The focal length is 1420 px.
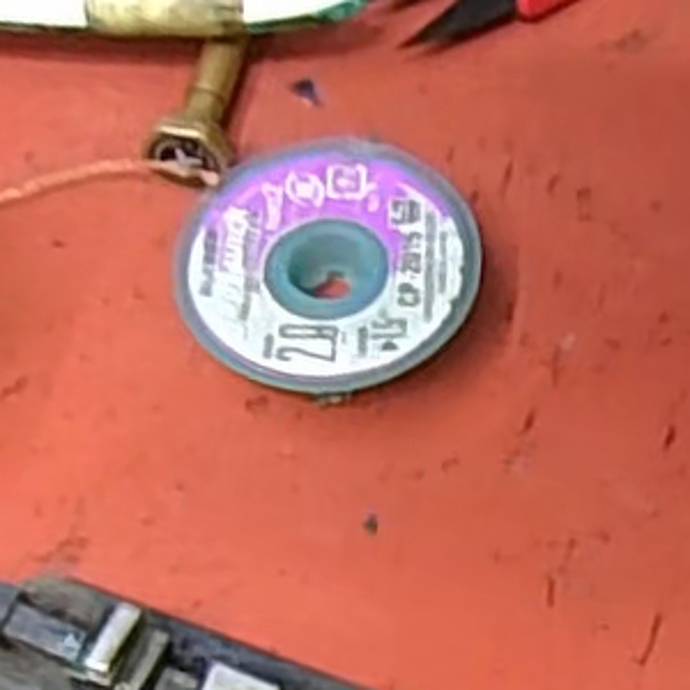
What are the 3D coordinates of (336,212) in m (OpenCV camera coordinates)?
(-0.001, -0.020, 0.220)

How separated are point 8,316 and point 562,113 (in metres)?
0.097

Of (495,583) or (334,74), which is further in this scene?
(334,74)

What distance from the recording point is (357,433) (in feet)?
0.696

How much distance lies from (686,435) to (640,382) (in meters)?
0.011

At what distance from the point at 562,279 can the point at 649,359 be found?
20 millimetres

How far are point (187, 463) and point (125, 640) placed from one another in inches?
1.53

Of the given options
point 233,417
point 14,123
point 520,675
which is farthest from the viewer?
point 14,123

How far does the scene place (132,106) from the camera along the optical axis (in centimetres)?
24.8

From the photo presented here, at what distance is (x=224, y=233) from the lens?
218mm

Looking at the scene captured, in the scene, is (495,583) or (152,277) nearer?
(495,583)

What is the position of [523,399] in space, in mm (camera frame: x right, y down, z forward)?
(27, 8, 213)

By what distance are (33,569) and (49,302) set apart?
0.149ft

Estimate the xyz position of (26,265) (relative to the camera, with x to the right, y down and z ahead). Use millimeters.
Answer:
(-51, -13, 232)

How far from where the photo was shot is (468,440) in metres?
0.210

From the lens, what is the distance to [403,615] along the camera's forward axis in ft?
0.645

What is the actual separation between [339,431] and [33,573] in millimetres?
48

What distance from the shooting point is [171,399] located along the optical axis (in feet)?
0.711

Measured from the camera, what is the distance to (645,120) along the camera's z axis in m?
0.238

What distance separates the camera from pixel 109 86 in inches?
9.83

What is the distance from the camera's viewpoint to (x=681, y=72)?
0.243m

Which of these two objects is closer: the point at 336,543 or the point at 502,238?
the point at 336,543

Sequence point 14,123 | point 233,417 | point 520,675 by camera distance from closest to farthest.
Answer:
1. point 520,675
2. point 233,417
3. point 14,123
